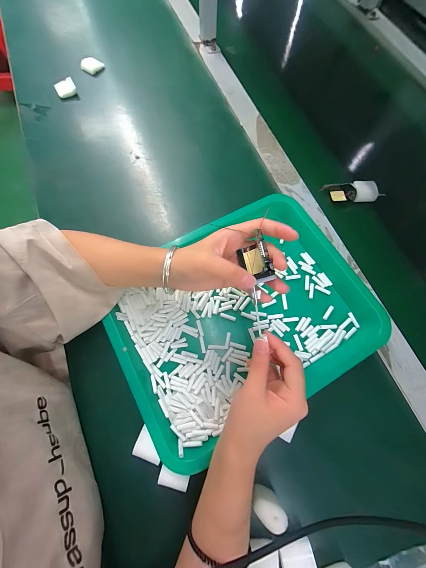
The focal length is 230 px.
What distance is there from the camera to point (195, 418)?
10.59 inches

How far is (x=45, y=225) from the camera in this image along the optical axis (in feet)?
0.92

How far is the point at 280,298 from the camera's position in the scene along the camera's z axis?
32.8cm

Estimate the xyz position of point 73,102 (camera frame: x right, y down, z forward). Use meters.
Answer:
(-0.278, -0.361, 0.451)

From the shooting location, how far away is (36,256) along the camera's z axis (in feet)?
0.80

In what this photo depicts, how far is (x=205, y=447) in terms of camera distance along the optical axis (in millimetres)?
254

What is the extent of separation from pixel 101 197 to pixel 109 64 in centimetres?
36.3

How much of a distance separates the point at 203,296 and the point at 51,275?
18.1 centimetres

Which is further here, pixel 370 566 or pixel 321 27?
pixel 321 27

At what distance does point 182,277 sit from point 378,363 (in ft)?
1.17

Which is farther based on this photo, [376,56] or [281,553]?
[376,56]

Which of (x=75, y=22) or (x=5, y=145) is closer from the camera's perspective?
(x=75, y=22)

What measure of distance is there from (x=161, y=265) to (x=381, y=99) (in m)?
0.95

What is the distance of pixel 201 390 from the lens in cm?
28.3

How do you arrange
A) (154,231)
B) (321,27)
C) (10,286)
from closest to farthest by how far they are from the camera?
(10,286) < (154,231) < (321,27)

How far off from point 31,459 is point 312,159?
1.15m

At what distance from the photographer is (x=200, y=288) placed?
0.26 m

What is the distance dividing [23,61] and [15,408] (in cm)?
67.7

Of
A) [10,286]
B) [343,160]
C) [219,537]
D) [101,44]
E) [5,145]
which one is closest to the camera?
[219,537]

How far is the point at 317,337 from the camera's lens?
1.026 ft

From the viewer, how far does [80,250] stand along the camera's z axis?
0.875 ft

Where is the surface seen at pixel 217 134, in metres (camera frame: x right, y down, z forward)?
(0.008, -0.278, 0.421)

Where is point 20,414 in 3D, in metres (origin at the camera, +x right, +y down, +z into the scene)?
(-0.171, 0.116, 0.201)
